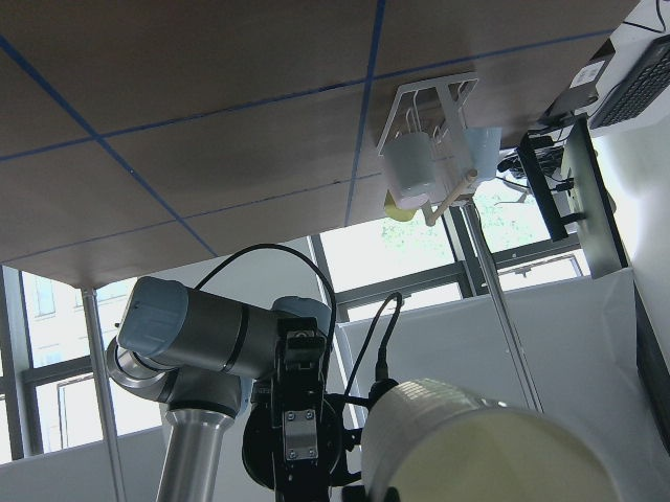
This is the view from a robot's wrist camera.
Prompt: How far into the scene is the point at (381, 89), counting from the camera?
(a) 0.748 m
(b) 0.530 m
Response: a

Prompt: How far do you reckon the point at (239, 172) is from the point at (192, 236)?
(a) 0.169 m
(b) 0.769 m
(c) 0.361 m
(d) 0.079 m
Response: c

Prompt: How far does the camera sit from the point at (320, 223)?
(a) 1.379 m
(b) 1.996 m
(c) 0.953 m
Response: a

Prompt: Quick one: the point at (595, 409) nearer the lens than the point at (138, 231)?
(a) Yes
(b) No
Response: b

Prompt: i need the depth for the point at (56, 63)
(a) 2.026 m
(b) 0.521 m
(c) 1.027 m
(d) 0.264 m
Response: b

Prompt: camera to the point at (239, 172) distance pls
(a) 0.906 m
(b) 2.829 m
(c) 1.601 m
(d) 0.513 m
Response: a

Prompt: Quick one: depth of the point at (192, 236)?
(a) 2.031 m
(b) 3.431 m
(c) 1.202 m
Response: c

